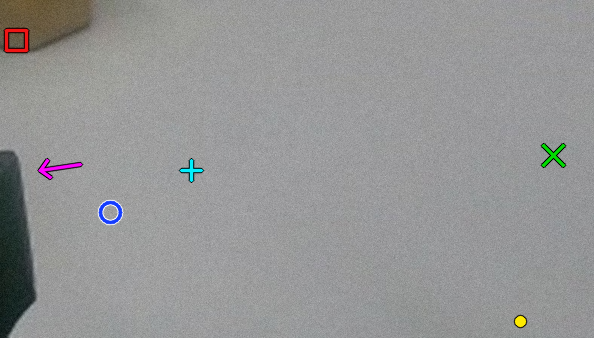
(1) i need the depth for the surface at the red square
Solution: Depth: 36.4 centimeters.
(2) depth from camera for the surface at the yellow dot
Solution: Roughly 19.6 centimeters.
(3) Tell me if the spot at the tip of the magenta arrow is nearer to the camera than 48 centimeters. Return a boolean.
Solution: True
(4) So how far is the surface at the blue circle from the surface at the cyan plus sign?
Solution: Approximately 3.8 centimeters.
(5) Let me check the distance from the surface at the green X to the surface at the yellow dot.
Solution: That's roughly 9.1 centimeters.
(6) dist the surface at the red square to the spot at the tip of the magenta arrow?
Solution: That's roughly 12.7 centimeters.
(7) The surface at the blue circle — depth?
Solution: I'd say 24.7 centimeters.
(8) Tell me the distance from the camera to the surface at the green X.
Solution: Estimated at 26.3 centimeters.
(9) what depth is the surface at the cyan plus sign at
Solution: I'd estimate 26.7 centimeters.
